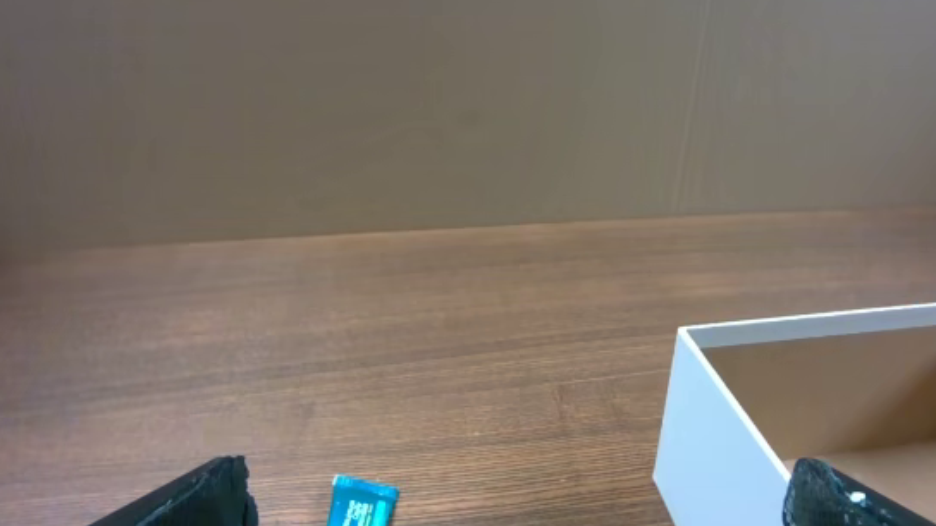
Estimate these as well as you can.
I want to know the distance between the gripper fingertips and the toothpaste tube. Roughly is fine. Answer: About 22 cm straight-line.
